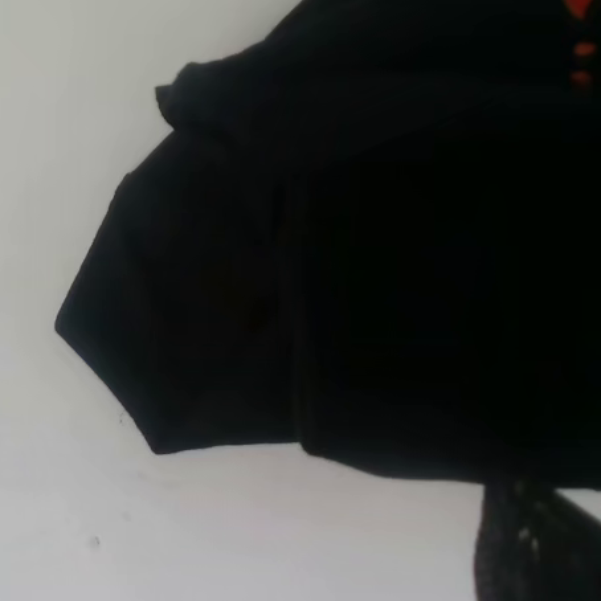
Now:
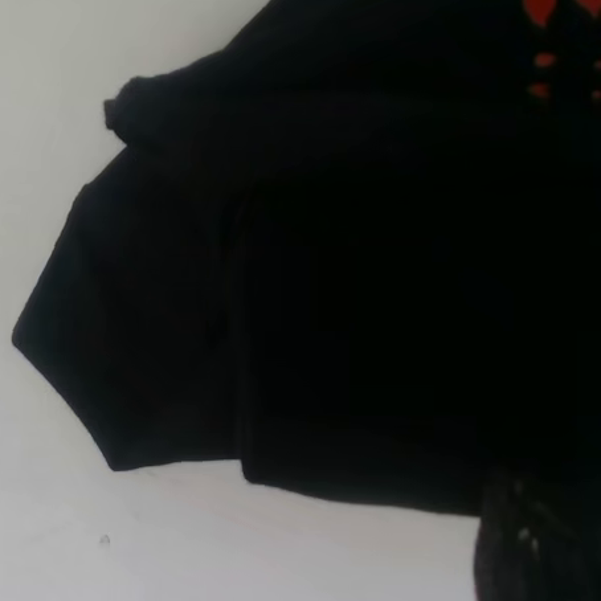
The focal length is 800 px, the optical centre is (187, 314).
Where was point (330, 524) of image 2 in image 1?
[320, 527]
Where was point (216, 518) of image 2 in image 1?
[207, 520]
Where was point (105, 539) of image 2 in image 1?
[96, 541]
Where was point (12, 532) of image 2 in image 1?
[4, 534]
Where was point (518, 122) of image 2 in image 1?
[508, 129]
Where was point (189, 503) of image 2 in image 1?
[181, 506]
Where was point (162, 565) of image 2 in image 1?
[153, 568]
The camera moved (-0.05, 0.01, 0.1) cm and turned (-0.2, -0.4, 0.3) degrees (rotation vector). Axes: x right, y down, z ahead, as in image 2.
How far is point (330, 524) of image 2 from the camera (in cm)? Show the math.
Match in image 1: (320, 527)
Lens distortion: small
Corrected for the turn = (320, 527) rotated by (0.2, 0.4, -0.3) degrees = (327, 524)
Shift in x = 327 − 330 = -3 px, too small to triangulate
Depth by eye ≈ 20.5 cm
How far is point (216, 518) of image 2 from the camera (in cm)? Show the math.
Match in image 1: (207, 520)
Lens distortion: small
Corrected for the turn = (207, 520) rotated by (0.2, 0.4, -0.3) degrees = (214, 517)
Shift in x = 214 − 216 = -2 px, too small to triangulate
Depth by eye ≈ 20.1 cm
